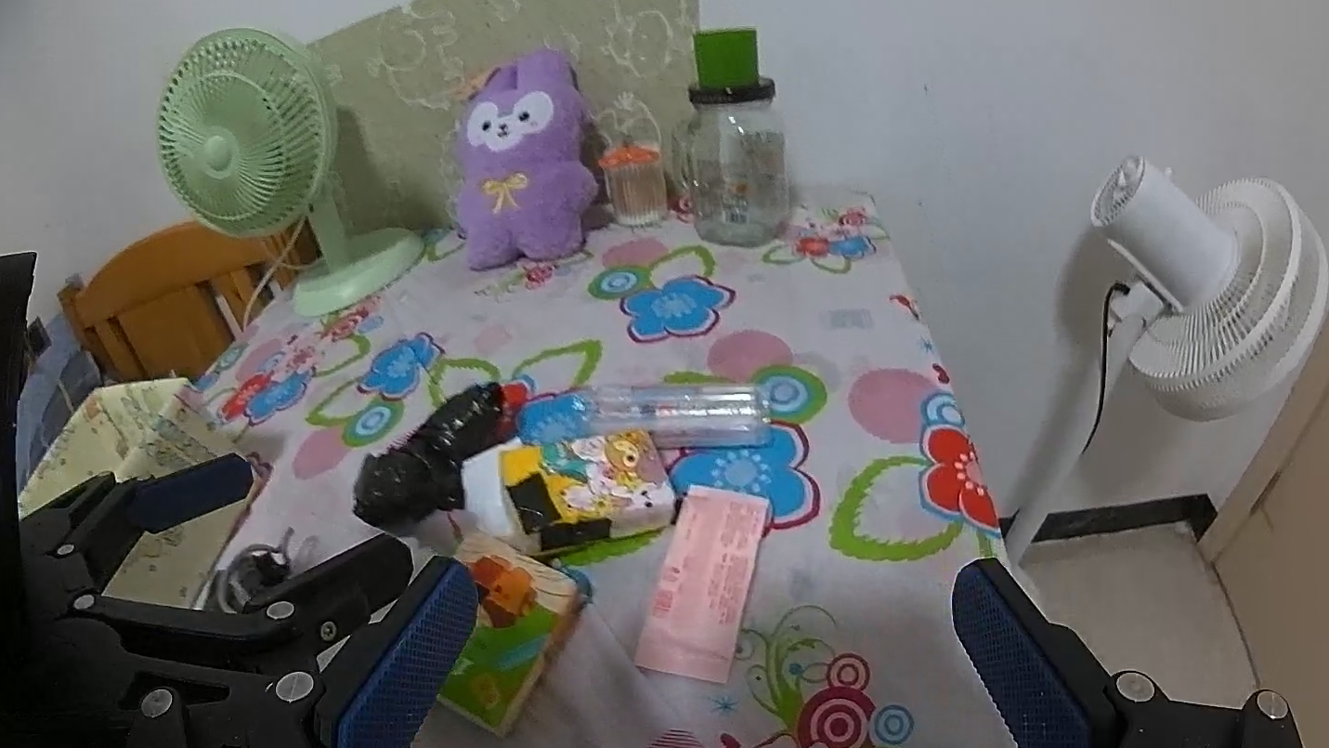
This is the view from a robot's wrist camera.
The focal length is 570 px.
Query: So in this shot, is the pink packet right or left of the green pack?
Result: Right
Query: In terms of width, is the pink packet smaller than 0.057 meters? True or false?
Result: True
